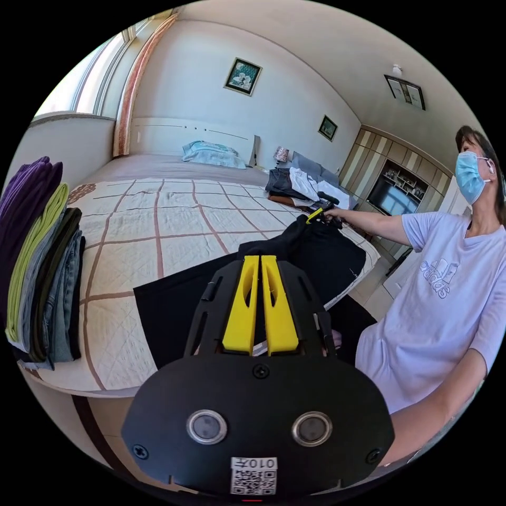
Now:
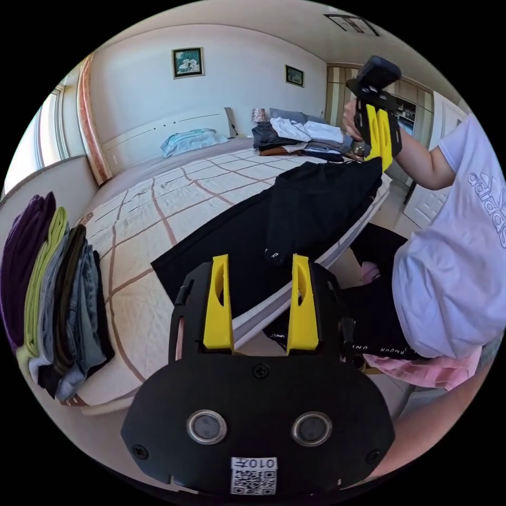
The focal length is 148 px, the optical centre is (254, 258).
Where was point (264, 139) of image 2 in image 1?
[277, 185]
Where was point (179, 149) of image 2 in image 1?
[198, 158]
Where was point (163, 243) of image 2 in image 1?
[150, 269]
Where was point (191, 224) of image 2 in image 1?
[181, 258]
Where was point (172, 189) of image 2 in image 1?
[175, 204]
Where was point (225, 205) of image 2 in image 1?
[219, 251]
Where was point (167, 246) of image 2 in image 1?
[152, 276]
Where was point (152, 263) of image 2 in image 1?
[133, 289]
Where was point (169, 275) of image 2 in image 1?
[148, 307]
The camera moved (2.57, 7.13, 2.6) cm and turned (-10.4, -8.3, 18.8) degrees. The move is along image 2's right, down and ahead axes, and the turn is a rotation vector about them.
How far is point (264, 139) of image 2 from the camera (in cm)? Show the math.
Same point in image 1: (277, 185)
Lens distortion: too large to triangulate
Estimated depth ≈ 76.9 cm
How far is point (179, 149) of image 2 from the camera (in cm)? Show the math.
Same point in image 1: (198, 158)
Lens distortion: too large to triangulate
Estimated depth ≈ 124.4 cm
